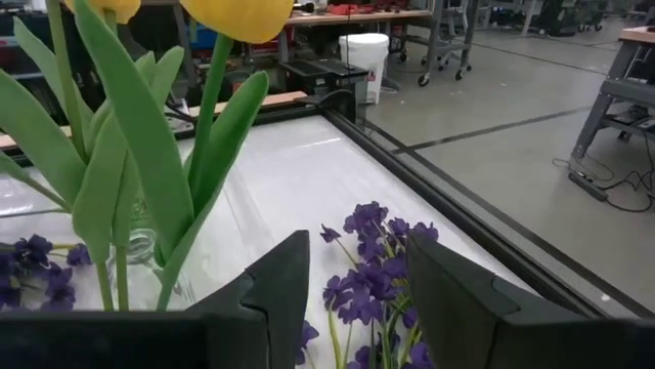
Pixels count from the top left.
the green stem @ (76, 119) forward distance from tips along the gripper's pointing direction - 5.1 centimetres.
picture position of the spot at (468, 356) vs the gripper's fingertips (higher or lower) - Lower.
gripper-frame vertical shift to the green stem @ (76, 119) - Up by 3.2 centimetres.
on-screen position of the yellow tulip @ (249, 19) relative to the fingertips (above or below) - Above.
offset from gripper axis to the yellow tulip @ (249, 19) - Left by 3.2 centimetres, up by 6.6 centimetres.
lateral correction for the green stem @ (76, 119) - Left by 12.4 centimetres.
